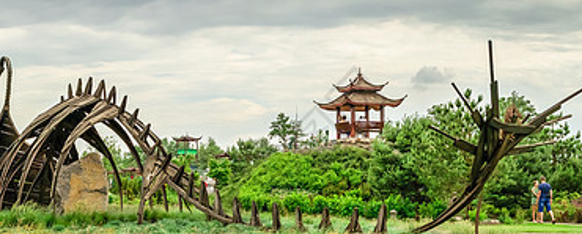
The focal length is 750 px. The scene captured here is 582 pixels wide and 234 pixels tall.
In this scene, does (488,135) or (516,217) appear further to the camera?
(516,217)

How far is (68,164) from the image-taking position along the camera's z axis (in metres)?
19.6

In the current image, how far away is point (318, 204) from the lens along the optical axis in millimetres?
28461

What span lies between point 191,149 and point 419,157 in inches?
1598

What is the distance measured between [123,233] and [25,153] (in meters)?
6.15

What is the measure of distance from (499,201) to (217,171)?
58.2 feet

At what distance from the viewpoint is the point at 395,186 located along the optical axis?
2799 centimetres

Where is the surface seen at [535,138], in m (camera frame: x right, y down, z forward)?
(9.54, 0.87, 29.29)

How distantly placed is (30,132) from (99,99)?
1.82 meters

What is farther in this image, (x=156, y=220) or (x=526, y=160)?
(x=526, y=160)

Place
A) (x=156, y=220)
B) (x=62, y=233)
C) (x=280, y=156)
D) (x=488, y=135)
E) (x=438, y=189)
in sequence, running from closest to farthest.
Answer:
(x=488, y=135)
(x=62, y=233)
(x=156, y=220)
(x=438, y=189)
(x=280, y=156)

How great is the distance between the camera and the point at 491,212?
84.3ft

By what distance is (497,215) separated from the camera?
2555 centimetres

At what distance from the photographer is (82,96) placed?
17.3m

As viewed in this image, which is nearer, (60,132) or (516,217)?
(60,132)

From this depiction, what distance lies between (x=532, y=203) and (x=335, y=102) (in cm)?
2522

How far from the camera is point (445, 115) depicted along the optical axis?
24.5m

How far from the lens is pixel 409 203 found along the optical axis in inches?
1051

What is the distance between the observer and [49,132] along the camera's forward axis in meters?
16.4

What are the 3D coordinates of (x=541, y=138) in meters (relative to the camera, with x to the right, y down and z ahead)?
(10.01, 0.89, 29.96)

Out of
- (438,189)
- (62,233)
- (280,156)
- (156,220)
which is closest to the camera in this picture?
(62,233)

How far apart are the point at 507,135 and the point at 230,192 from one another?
29.7 meters

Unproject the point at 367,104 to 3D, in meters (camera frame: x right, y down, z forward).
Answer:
(5.02, -0.81, 49.53)
